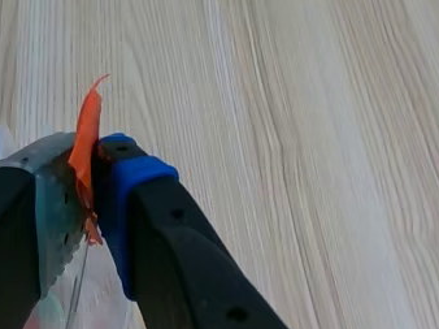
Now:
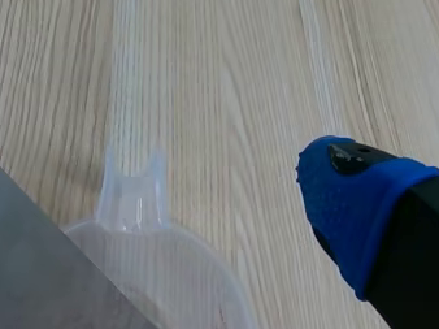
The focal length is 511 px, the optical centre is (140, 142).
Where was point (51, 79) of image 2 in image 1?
out of view
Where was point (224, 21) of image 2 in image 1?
[127, 1]
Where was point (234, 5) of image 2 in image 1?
out of view
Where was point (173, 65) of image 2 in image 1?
[77, 45]
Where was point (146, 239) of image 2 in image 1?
hidden
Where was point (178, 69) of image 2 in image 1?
[82, 48]
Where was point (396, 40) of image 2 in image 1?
[290, 14]
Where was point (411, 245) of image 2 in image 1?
on the gripper
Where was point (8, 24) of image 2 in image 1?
out of view
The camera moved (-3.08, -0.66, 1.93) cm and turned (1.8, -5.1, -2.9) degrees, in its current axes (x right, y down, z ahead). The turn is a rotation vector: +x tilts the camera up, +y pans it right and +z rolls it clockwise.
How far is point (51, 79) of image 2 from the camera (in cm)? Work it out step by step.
In image 1: out of view, so can't triangulate
Estimated depth: about 32.9 cm
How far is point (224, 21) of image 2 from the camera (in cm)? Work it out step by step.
In image 1: (127, 1)
Lens distortion: small
Without the rotation = (127, 1) rotated by (-1.8, 5.1, 2.9) degrees = (179, 19)
Parallax in x = 179 - 224 = -45 px
Pixels from centre = 179 - 140 = 39 px
Depth = (focal length * move right - pixels from centre * move ahead) / parallax = (511 * (-3.08) - 39 * 1.93) / (-45) = (-1573.88 - 75.27) / (-45) = -1649.15 / (-45) = 36.6 cm
